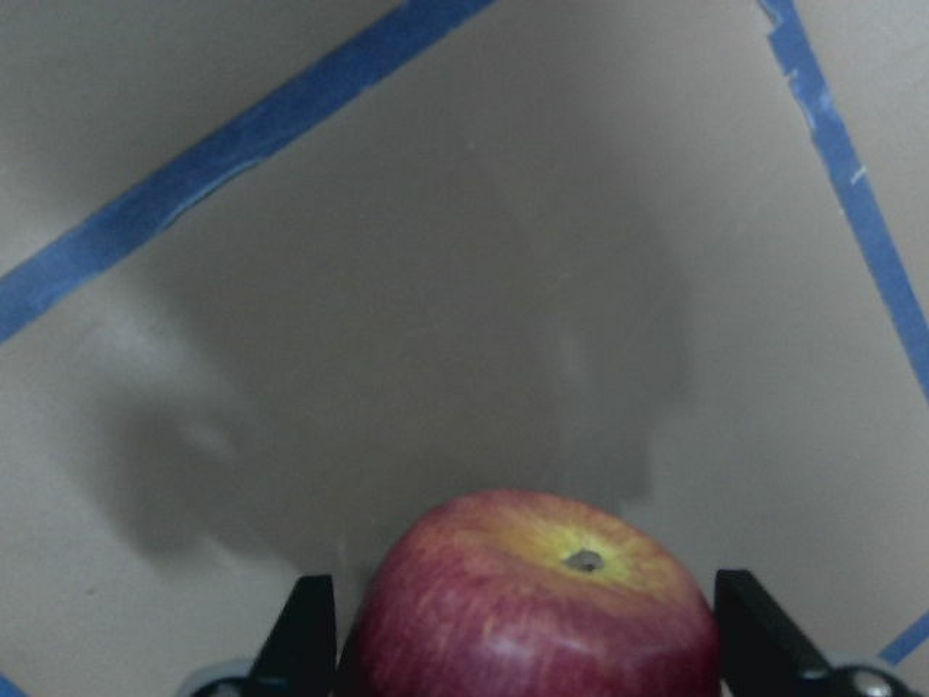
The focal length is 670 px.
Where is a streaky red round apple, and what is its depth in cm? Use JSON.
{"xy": [514, 594], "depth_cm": 11.9}
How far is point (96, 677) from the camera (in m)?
0.16
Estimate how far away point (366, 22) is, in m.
0.14
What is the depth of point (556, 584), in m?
0.12
